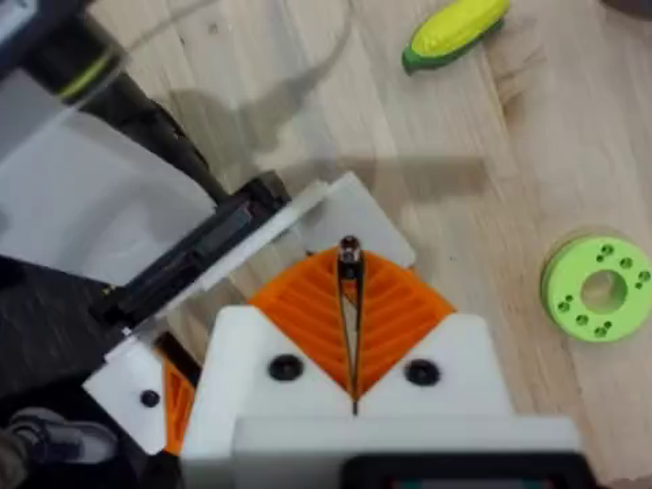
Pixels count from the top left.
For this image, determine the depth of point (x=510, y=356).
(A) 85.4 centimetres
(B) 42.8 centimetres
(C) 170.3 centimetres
B
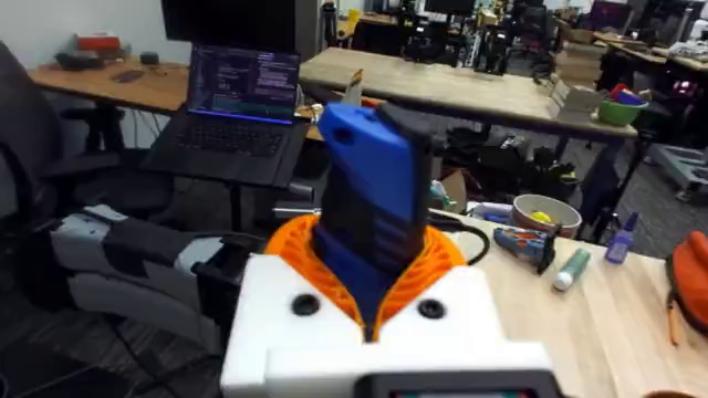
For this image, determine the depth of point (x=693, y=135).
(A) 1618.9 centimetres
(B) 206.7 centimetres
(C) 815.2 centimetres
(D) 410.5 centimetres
D
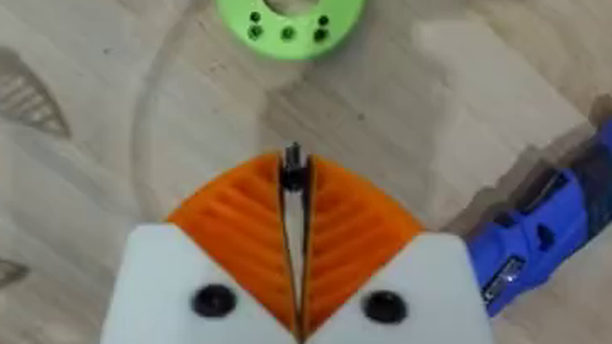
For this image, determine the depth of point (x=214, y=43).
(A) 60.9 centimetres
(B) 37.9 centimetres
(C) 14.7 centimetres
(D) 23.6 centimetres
B
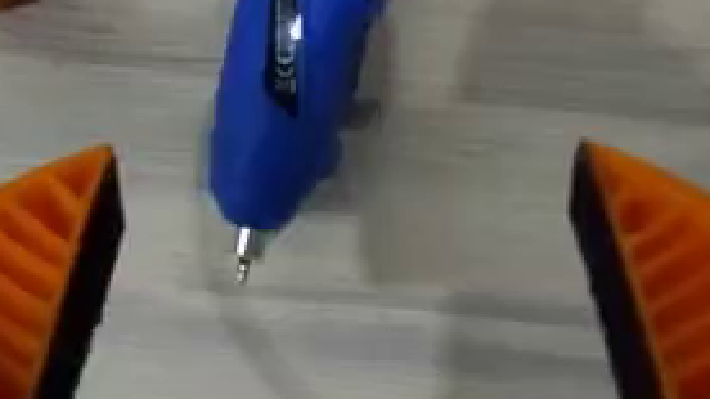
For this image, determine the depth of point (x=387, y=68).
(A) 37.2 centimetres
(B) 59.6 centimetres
A
